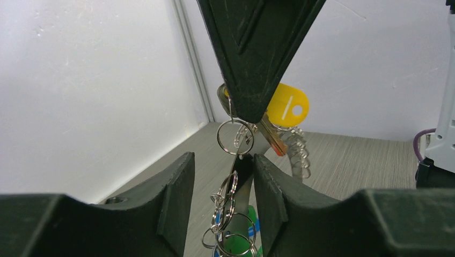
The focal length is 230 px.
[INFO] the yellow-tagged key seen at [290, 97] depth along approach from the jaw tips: 9 mm
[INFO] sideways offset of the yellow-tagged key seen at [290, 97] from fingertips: right: 35 mm
